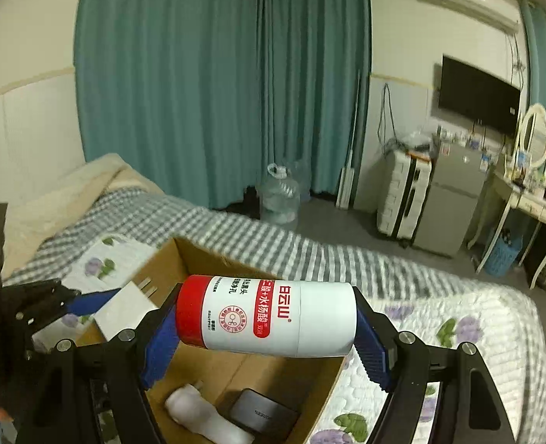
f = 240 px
Guess how far the bottle at 267,314 is from the lens. (Unit: centimetres)
=> 8.9
depth of pixel 337,220
(Unit: centimetres)
=> 188.8
Estimate depth: pixel 369,71. (Unit: centimetres)
=> 148.3
How far from the camera would you say pixel 230,347 is? (Unit: centimetres)
=> 9.0
Can you estimate how far pixel 463,149 is from the bottle at 267,314? (Unit: centimetres)
=> 164.2
Compare the depth of pixel 311,381 and pixel 463,149; which is closer to the camera?
=> pixel 311,381
